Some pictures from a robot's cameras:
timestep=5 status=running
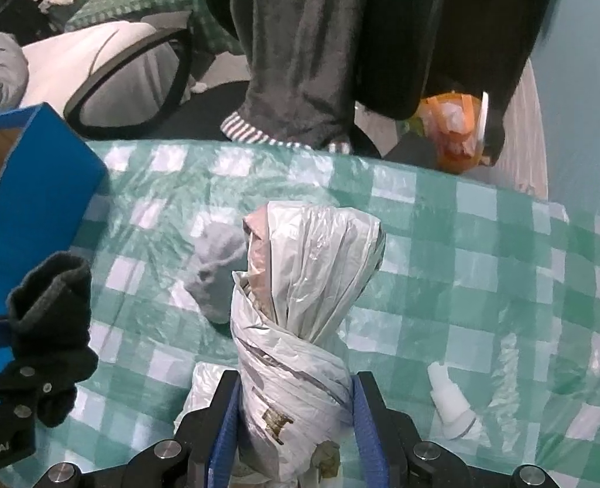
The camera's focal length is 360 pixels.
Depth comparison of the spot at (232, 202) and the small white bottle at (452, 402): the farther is the spot at (232, 202).
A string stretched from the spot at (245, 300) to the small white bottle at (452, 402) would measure 171 millimeters.
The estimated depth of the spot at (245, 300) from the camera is 105 millimeters.
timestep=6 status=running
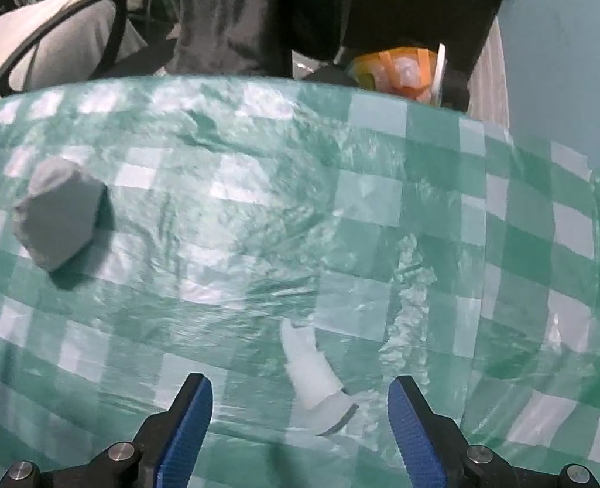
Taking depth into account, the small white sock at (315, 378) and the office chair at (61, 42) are 1202 millimeters apart.
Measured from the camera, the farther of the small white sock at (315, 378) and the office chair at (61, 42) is the office chair.
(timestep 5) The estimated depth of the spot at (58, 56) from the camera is 998 millimeters.
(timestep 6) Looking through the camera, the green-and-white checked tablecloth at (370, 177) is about 197 millimeters away.
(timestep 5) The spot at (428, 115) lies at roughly 778 millimeters from the camera.
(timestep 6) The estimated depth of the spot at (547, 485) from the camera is 58 millimeters.
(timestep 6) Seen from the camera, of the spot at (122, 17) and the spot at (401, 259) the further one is the spot at (122, 17).
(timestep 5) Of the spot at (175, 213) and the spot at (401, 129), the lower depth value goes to the spot at (175, 213).
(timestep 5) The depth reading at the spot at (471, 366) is 219 millimeters.
